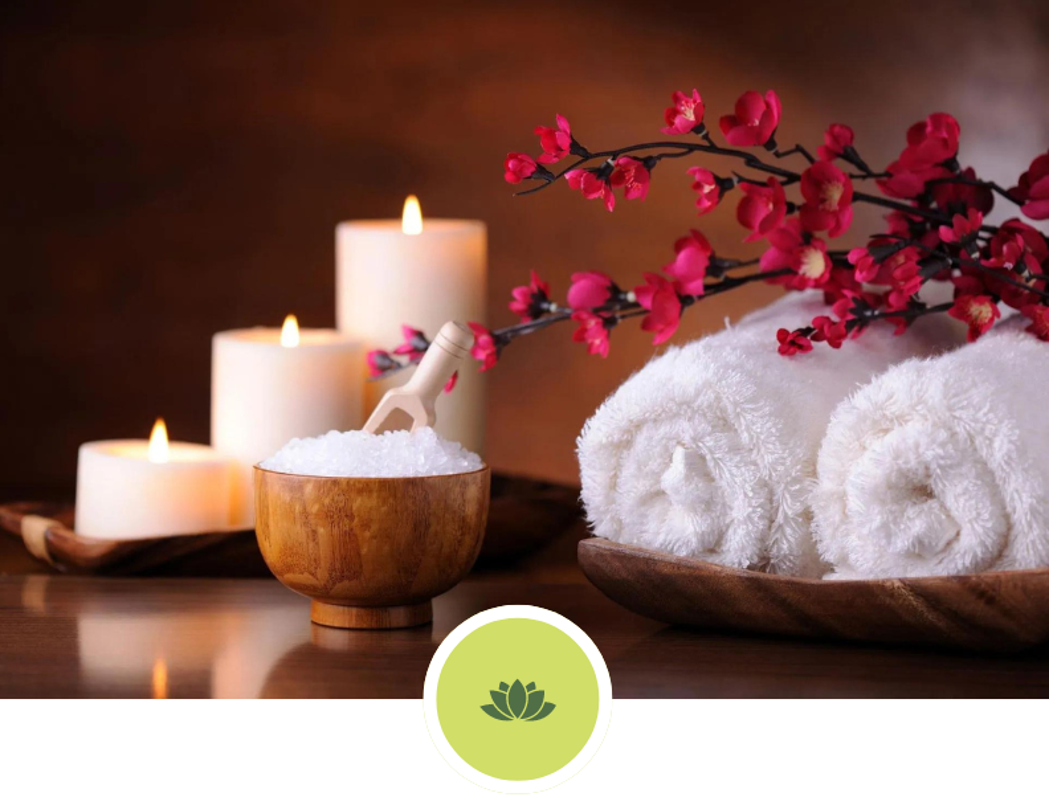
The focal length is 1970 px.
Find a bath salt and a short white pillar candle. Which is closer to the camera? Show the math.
Bath salt: at (374, 457), depth: about 80.5 cm
Short white pillar candle: at (278, 395), depth: about 97.0 cm
Depths: 80.5 < 97.0
Closer to the camera: bath salt
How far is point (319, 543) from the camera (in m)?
0.790
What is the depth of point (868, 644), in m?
0.792
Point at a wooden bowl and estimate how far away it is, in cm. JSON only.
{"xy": [370, 542], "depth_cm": 78.9}
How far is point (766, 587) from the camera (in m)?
0.784
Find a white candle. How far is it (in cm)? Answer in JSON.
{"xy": [416, 298], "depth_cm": 100.3}
